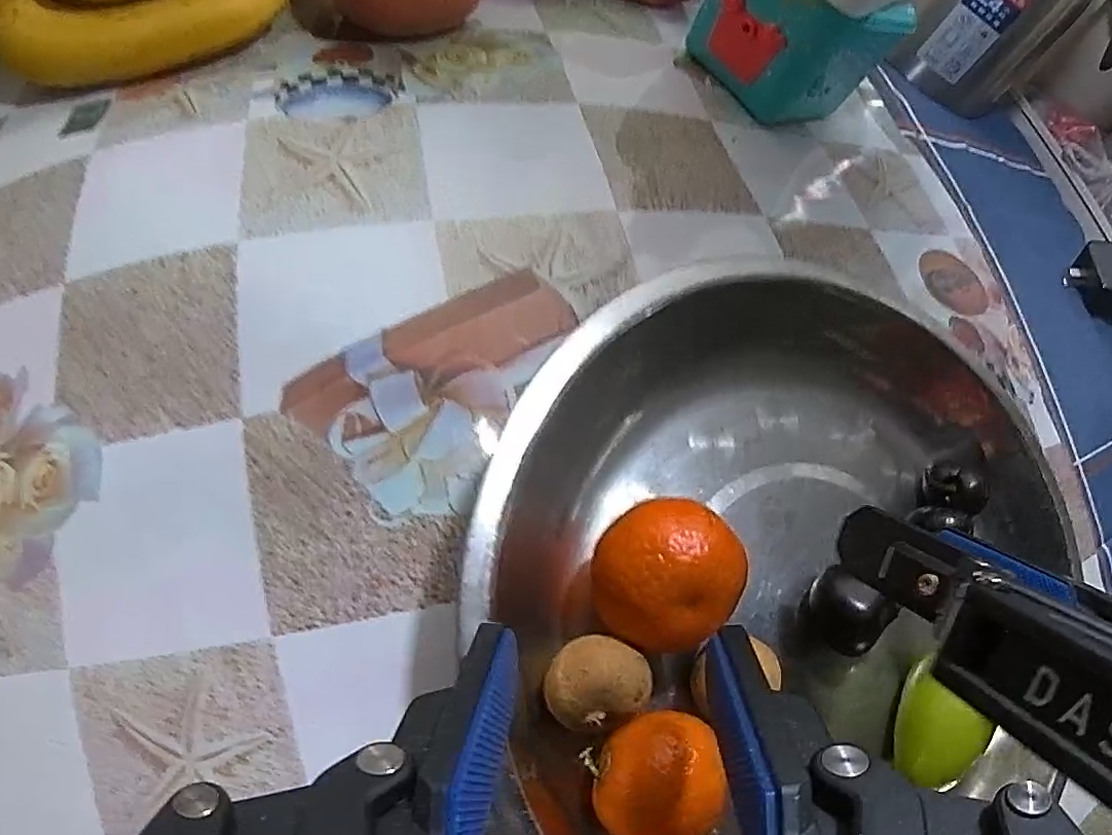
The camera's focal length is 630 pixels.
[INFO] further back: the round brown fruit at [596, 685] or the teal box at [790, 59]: teal box
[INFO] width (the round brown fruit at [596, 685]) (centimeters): 2.7
